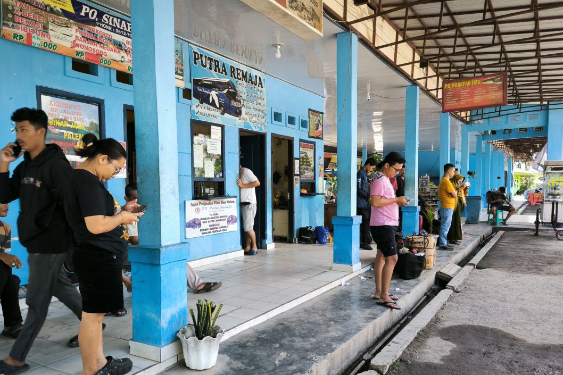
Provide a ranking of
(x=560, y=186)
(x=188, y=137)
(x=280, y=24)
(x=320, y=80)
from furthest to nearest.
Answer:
1. (x=560, y=186)
2. (x=320, y=80)
3. (x=188, y=137)
4. (x=280, y=24)

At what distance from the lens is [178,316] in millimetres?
3105

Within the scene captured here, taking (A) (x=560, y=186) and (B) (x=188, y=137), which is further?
(A) (x=560, y=186)

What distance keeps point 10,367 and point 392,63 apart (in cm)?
721

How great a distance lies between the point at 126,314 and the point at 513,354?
150 inches

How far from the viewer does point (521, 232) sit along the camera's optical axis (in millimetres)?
13405

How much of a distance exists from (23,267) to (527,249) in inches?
412

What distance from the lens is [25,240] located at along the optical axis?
266 cm

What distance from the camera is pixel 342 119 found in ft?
20.5

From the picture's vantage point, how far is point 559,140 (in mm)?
15087

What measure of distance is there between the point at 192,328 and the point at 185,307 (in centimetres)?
19

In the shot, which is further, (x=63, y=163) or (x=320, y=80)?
(x=320, y=80)

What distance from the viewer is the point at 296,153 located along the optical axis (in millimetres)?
8953

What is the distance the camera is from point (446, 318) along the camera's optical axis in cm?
487

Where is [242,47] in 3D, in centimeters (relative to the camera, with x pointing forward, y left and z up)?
(647, 63, 226)

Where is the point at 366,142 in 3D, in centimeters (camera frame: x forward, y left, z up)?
(2057, -434, 230)

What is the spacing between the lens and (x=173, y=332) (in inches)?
120

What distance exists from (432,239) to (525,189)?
4938 cm

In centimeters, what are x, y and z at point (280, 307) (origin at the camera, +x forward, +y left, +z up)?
(427, 2, -128)

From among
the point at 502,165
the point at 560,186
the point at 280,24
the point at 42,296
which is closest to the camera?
the point at 42,296

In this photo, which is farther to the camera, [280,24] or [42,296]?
[280,24]

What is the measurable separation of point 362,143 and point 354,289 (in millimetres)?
16484

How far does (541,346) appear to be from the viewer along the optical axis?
406 centimetres
